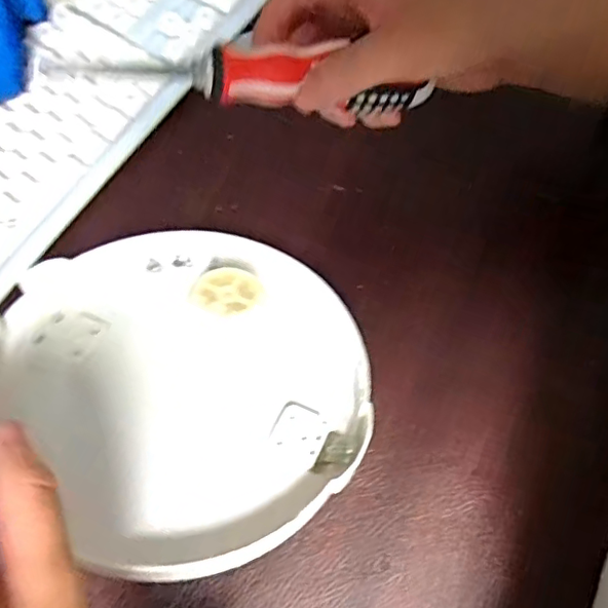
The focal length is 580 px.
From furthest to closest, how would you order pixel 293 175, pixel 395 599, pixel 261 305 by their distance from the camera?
pixel 293 175, pixel 261 305, pixel 395 599

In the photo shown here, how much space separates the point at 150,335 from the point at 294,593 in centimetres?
17.3

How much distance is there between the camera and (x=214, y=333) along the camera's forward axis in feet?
1.20

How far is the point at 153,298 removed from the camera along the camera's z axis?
376 mm

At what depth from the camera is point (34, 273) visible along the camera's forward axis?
362mm

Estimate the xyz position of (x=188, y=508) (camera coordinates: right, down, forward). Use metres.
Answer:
(-0.059, 0.104, 0.293)

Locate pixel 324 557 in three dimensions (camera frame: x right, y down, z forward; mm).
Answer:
(11, 145, 330)

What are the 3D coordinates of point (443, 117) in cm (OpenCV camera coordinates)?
(8.4, -11.3, 35.1)

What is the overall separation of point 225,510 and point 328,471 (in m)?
0.06

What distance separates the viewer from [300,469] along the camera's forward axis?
309 millimetres

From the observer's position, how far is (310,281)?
36.5 centimetres

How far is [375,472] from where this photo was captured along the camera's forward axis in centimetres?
34.5

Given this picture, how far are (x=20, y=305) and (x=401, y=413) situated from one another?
24.1 centimetres

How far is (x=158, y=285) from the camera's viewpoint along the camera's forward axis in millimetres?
382

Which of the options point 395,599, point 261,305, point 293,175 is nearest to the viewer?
point 395,599

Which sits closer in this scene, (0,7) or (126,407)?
(126,407)

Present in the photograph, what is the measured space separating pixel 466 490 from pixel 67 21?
1.462ft

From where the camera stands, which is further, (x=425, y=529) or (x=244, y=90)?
(x=425, y=529)

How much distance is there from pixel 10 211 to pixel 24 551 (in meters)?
0.30

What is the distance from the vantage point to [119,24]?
44.7cm

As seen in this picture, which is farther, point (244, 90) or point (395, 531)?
point (395, 531)

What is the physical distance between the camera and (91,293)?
14.35 inches

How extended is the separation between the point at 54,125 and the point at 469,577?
406 mm
